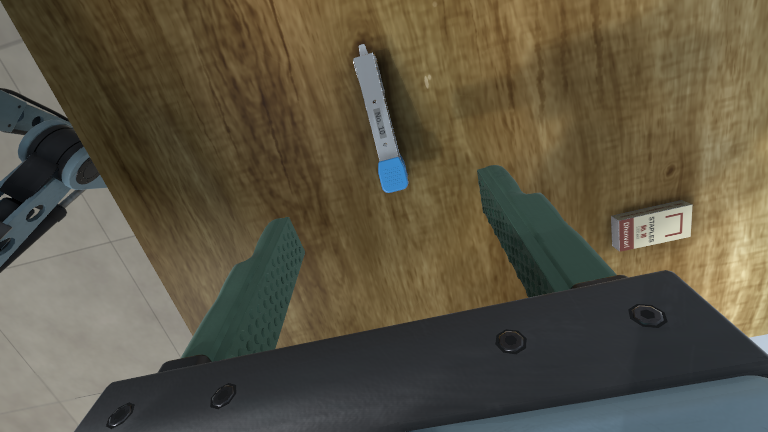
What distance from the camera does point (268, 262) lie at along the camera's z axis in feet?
0.408

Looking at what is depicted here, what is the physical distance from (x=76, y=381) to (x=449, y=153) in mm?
1846

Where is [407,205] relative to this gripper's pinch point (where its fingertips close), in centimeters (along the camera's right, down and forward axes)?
(2.0, -0.8, 16.4)

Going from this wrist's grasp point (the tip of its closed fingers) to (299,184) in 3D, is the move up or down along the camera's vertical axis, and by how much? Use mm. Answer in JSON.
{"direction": "up", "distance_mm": 26}

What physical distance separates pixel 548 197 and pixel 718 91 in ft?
0.482

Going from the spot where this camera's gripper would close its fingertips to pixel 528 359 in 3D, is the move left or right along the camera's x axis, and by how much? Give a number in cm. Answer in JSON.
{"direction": "right", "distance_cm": 2.1}

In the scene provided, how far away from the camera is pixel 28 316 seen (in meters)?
1.297

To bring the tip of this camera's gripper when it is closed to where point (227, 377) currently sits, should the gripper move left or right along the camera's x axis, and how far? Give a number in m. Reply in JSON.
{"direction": "left", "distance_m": 0.030}

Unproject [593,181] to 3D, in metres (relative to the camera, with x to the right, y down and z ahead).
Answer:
(0.181, -0.030, 0.305)

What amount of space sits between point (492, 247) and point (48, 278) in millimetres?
1575

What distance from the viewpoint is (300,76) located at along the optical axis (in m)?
0.278

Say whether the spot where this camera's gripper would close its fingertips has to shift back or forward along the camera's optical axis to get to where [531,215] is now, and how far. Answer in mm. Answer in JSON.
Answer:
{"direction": "back", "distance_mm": 48}

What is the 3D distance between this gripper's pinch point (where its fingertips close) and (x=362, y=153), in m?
0.157

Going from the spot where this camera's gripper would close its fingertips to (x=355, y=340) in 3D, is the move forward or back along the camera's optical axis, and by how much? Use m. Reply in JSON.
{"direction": "back", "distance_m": 0.087}

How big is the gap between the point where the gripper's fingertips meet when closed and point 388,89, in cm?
16.2

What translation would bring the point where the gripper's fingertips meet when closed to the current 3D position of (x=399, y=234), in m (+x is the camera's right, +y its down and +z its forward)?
(0.014, 0.018, 0.174)

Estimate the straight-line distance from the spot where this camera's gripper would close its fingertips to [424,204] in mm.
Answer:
167

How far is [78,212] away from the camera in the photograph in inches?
44.89

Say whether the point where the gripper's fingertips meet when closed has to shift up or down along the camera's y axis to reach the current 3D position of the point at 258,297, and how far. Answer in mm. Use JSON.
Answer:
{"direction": "down", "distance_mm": 27}

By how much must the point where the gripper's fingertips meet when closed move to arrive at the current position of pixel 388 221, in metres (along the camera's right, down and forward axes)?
(0.003, 0.006, 0.170)
